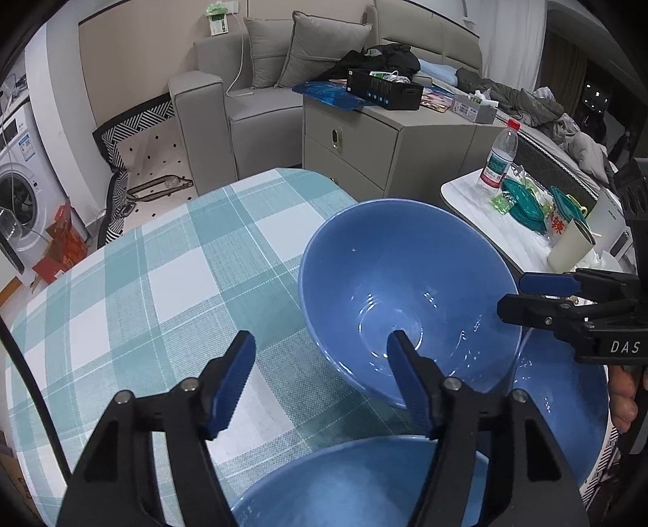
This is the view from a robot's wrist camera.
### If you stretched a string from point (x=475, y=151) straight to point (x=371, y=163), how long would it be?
41.1 cm

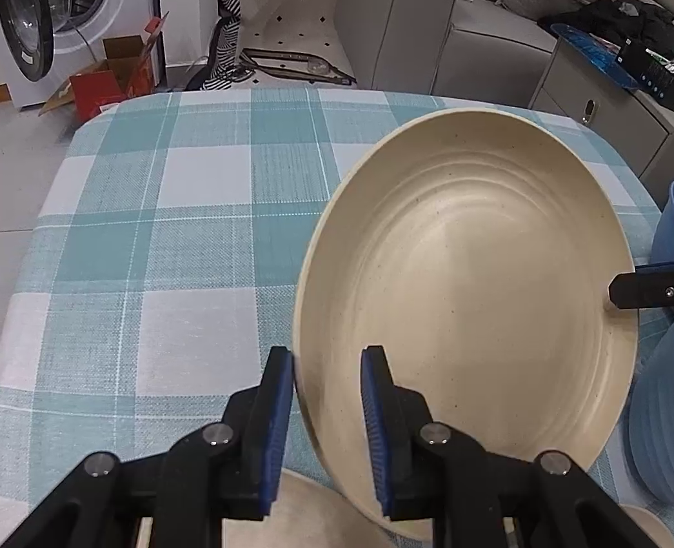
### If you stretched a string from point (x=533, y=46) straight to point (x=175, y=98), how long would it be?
104.6 cm

